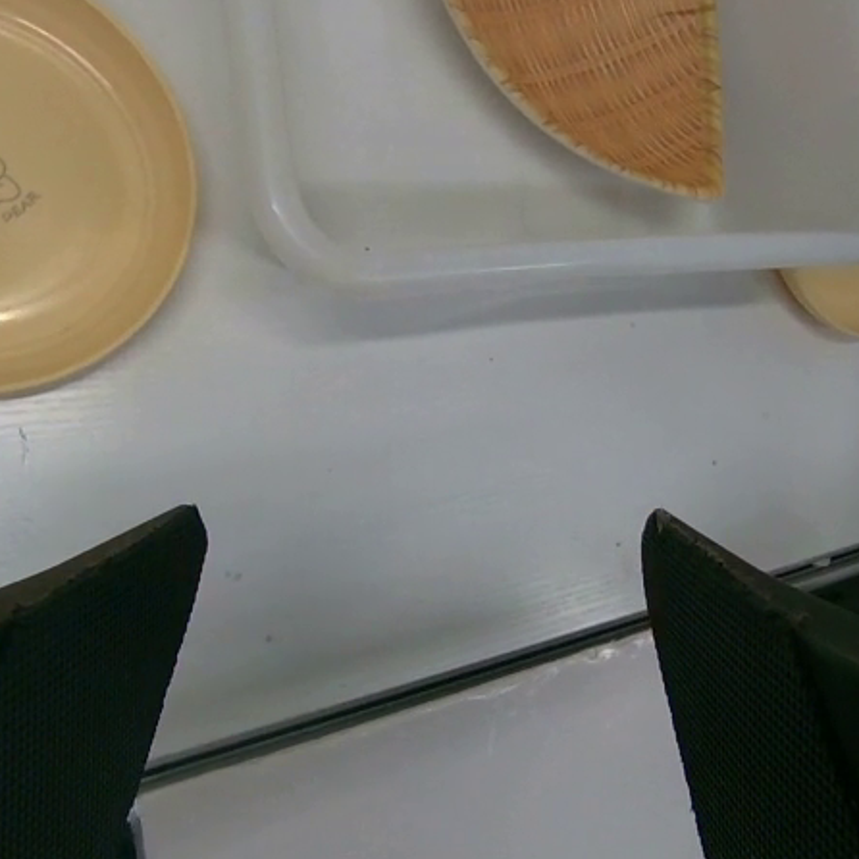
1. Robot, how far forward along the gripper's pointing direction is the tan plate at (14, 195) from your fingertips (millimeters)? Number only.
222
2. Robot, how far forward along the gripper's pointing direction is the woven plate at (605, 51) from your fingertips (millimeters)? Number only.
405
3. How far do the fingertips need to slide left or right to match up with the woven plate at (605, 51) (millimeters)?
right 101
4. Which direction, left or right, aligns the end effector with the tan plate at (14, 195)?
left
